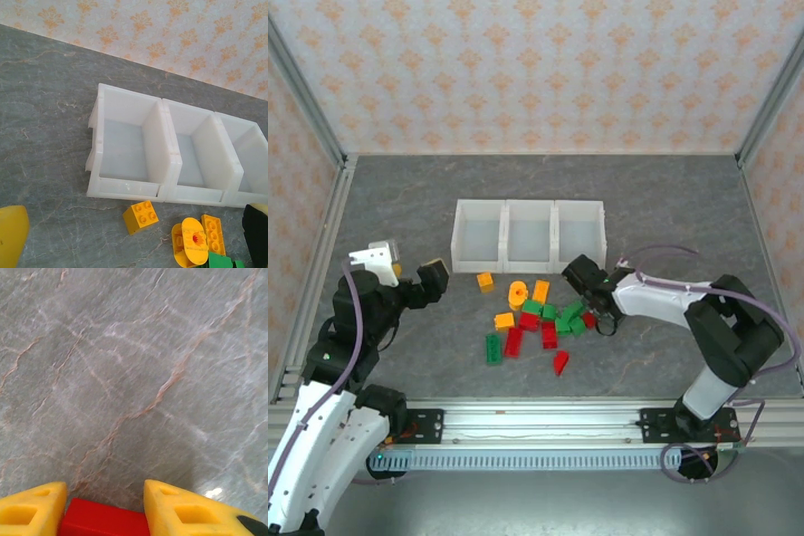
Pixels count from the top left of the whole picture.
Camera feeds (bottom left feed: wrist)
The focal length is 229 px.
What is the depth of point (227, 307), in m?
0.088
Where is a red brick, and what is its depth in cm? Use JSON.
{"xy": [102, 527], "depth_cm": 7.9}
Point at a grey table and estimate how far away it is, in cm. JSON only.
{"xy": [108, 383], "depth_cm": 9.5}
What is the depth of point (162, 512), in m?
0.068
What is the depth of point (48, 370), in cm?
9.8
